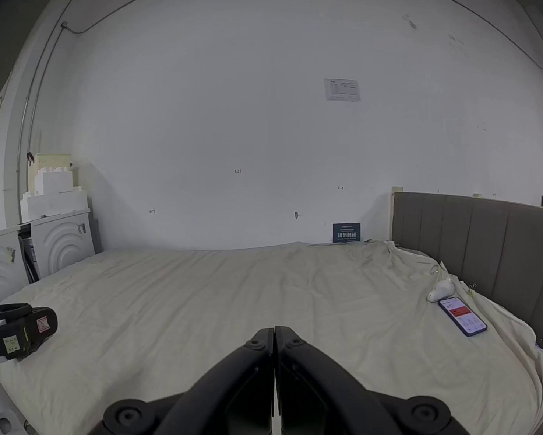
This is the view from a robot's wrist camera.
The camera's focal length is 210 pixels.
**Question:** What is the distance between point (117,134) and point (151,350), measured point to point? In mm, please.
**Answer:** 1616 millimetres

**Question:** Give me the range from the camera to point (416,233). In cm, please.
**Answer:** 82.6 centimetres

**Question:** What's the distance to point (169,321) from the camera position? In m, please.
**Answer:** 0.479 metres

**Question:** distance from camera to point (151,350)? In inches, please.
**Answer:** 14.2 inches

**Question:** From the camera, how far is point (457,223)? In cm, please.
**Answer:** 53.8 centimetres

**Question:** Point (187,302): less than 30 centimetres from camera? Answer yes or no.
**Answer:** No

